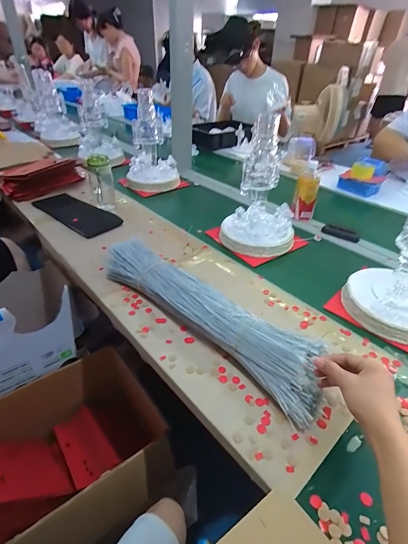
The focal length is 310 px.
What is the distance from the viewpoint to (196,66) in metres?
2.13

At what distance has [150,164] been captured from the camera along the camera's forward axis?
3.895ft

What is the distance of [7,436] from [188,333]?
2.057ft

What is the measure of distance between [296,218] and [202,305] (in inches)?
22.70

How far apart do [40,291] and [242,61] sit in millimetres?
1625

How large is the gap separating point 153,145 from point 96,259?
588 mm

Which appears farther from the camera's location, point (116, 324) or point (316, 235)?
point (316, 235)

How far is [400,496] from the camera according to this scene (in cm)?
28.2

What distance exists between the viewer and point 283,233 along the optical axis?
838 mm

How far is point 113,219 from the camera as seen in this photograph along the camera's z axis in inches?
37.53

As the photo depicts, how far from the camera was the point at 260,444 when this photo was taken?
43.0 centimetres

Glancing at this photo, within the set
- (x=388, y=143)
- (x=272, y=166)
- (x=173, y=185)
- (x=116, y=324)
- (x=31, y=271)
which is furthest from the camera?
(x=388, y=143)

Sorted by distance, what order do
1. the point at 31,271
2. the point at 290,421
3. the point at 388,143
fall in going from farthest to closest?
the point at 388,143 > the point at 31,271 > the point at 290,421

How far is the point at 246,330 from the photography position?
1.707 ft

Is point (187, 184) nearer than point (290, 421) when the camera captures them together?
No

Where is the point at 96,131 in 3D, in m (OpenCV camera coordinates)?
(-0.536, -0.699, 1.521)

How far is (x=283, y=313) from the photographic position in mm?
655

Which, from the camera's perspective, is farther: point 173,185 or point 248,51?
point 248,51

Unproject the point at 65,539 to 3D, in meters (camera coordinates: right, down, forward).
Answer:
(-0.274, 0.529, 0.606)

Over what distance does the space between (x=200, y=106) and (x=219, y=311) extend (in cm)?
215.3

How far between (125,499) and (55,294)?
0.62 metres

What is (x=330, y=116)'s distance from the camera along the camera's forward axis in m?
1.33

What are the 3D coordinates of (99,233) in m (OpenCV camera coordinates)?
(-0.314, -0.114, 0.919)
